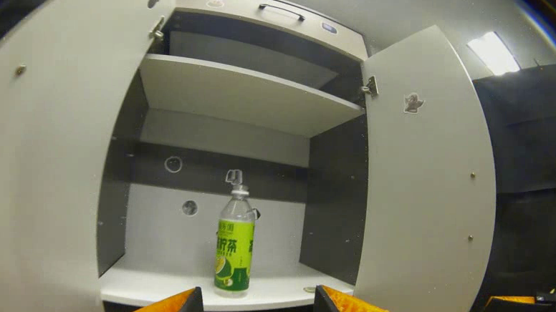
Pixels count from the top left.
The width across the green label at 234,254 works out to 0.056 m.
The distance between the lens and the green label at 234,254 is 0.342 m.
